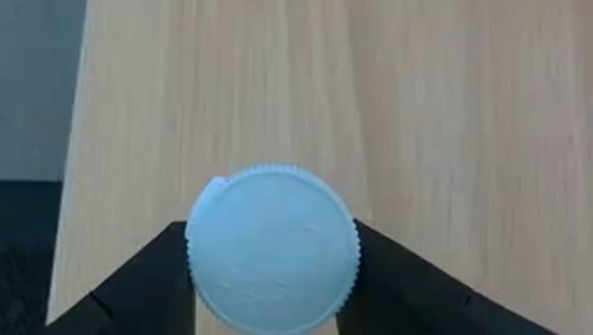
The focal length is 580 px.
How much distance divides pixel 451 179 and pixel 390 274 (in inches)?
3.52

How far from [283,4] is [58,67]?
1153mm

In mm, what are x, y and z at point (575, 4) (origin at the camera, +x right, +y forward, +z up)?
(79, 179, 47)

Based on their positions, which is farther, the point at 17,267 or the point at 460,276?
the point at 17,267

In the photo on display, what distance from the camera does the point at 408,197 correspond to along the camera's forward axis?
167 mm

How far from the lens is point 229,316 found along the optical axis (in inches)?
3.48

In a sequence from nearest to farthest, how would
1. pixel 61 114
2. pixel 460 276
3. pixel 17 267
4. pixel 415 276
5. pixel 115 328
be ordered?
pixel 115 328 < pixel 415 276 < pixel 460 276 < pixel 17 267 < pixel 61 114

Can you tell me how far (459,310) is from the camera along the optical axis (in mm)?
74

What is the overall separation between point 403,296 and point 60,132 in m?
1.207

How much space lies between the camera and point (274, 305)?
0.290 ft

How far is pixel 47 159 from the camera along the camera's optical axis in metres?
1.155

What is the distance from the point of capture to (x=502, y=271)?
0.533ft

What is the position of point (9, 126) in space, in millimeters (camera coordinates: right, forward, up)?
(-615, 1171, 86)

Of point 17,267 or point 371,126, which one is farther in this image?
point 17,267

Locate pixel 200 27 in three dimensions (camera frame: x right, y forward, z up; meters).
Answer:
(-0.030, 0.178, 0.044)

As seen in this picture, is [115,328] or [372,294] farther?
[372,294]

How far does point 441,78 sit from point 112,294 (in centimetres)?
12.7

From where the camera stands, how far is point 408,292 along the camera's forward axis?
78 millimetres

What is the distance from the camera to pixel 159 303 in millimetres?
71

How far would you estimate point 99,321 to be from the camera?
6.5cm

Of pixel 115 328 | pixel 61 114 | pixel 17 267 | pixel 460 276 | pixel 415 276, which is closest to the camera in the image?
pixel 115 328

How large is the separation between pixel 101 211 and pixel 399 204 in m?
0.085
